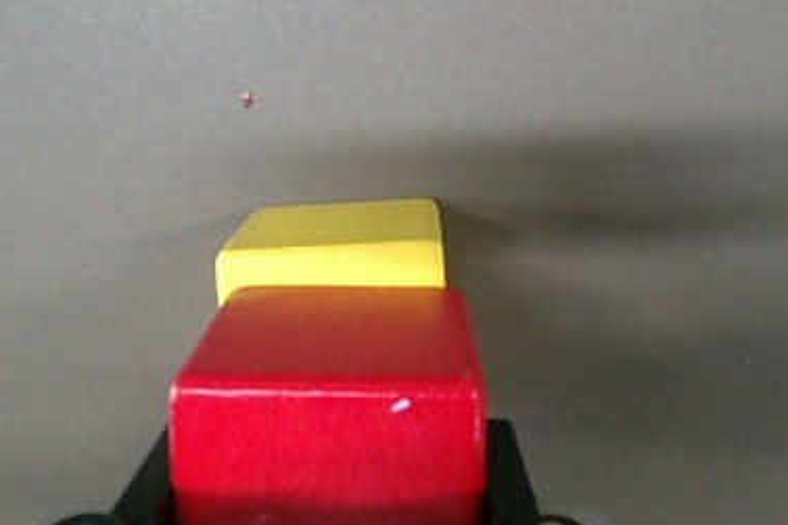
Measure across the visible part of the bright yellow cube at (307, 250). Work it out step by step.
True span: about 4.9 cm
Opposite edges: (215, 257), (442, 240)
Span in pixels = sqrt((442 - 215)^2 + (257 - 240)^2) = 228 px
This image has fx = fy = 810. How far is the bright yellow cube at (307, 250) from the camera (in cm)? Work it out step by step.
Depth = focal length * true span / span in pixels = 810 * 4.9 / 228 = 17.4 cm
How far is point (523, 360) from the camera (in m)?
0.225
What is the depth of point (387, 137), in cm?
21.7
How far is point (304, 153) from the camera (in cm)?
21.8
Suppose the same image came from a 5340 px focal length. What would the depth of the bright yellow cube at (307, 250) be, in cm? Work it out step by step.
Depth = focal length * true span / span in pixels = 5340 * 4.9 / 228 = 114.8 cm
